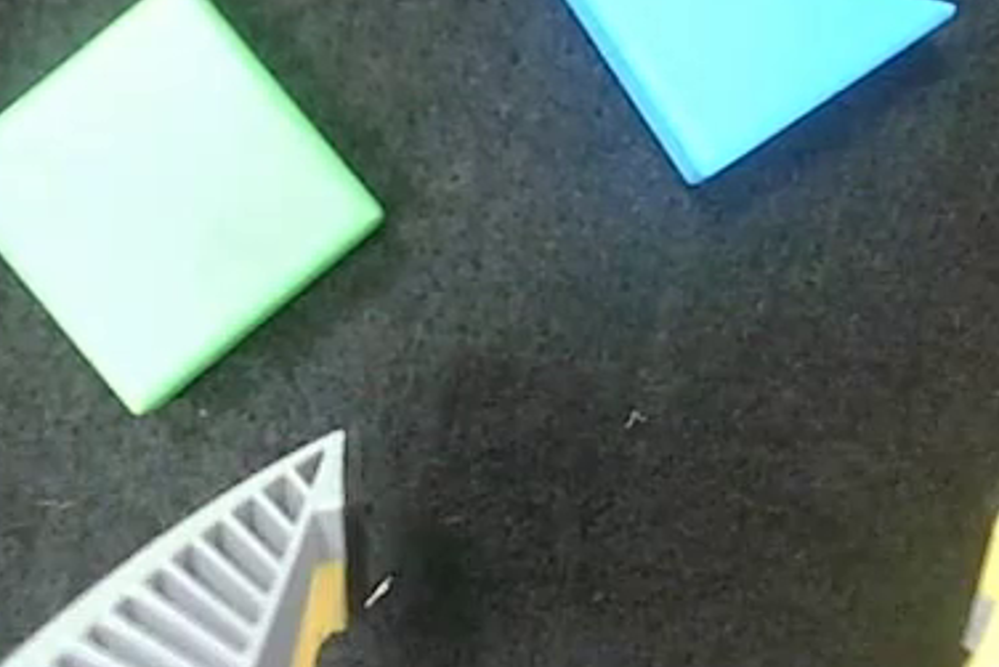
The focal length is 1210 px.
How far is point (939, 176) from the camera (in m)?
0.14
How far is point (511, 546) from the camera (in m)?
0.14
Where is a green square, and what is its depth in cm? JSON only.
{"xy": [155, 190], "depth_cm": 13.1}
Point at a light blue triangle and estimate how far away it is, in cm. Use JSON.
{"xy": [731, 49], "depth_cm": 13.3}
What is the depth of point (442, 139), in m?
0.14
